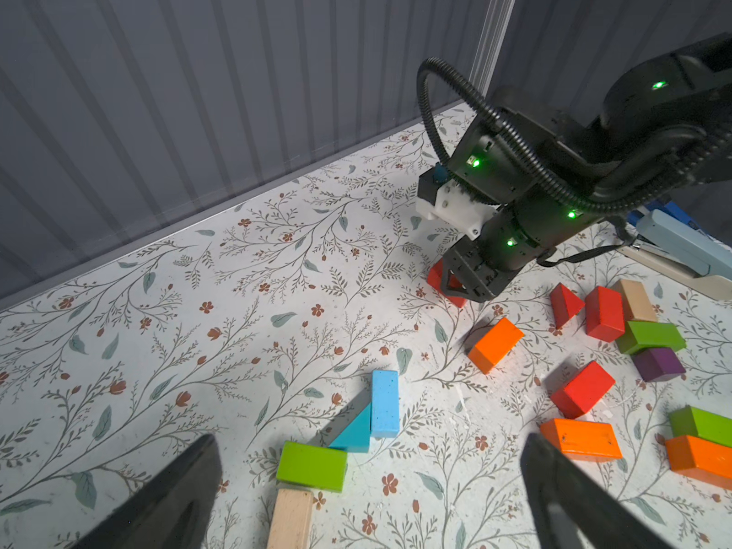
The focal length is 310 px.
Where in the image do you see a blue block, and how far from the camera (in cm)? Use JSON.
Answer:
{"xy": [385, 401], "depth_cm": 31.2}

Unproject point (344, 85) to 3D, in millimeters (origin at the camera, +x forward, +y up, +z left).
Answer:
(555, 319, 38)

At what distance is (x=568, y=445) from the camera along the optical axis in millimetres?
295

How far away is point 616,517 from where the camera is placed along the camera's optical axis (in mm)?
63

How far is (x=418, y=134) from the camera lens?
65.2 centimetres

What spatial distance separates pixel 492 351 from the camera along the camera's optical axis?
1.147 ft

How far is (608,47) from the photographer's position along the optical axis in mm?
562

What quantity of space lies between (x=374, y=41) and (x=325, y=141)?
180mm

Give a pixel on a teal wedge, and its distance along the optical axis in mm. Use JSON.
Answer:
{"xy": [356, 430], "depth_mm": 295}

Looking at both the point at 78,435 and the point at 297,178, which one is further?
the point at 297,178

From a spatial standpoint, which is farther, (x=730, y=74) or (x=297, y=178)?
(x=297, y=178)

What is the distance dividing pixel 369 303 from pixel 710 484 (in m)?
0.393

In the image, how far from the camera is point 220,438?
0.311 meters

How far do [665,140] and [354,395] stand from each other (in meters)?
0.319

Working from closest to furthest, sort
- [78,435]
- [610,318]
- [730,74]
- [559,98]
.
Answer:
[730,74], [78,435], [610,318], [559,98]

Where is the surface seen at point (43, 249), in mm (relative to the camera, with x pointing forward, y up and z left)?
(411, 32, 428)

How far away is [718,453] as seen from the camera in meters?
0.297

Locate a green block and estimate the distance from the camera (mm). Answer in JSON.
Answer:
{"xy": [313, 466], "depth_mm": 275}

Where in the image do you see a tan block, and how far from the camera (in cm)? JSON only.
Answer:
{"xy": [291, 519], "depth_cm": 25.3}

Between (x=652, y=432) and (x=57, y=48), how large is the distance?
729mm

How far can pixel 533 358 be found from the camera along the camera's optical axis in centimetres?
37.5
